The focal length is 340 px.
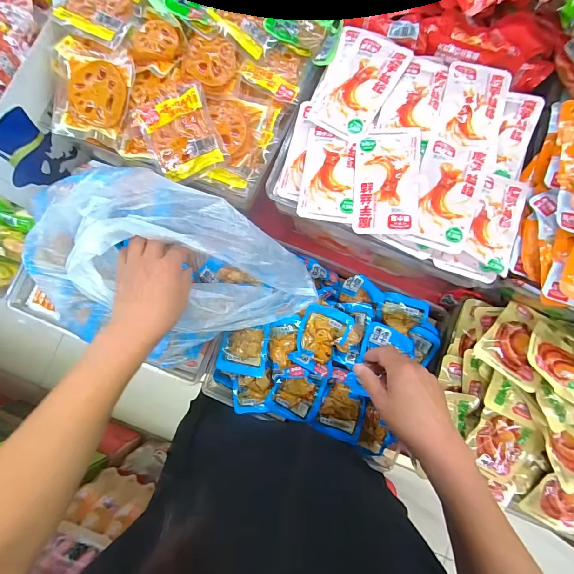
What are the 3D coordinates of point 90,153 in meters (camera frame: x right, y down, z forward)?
(-0.296, -0.202, 0.510)

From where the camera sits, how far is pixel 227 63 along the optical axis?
1.366ft

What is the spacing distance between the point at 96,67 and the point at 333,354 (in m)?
0.475

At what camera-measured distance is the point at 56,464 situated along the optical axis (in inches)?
10.77

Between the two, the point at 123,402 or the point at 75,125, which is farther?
the point at 123,402

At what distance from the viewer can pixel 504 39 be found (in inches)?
16.12

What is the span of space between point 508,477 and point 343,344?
0.260 m

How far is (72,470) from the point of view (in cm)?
28.8

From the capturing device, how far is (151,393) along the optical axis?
1350mm

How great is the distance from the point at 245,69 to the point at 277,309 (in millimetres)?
317

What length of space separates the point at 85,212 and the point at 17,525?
26.9 cm

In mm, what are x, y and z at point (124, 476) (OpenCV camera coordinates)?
(-487, 567, 1010)

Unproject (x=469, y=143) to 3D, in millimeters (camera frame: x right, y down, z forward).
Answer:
(214, -169, 396)

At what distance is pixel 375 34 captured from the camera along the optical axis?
0.419 metres

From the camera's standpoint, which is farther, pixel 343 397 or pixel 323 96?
pixel 343 397

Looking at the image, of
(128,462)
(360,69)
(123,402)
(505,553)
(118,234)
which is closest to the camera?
(505,553)

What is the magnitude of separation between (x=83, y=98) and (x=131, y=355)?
1.038ft

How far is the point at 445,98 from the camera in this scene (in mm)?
401

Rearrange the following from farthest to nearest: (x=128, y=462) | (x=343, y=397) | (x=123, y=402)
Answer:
(x=123, y=402)
(x=128, y=462)
(x=343, y=397)

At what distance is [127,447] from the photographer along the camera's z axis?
117.3 centimetres

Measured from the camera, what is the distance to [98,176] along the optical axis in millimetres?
412

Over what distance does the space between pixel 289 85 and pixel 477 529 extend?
51.8 centimetres

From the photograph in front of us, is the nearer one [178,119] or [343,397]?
[178,119]
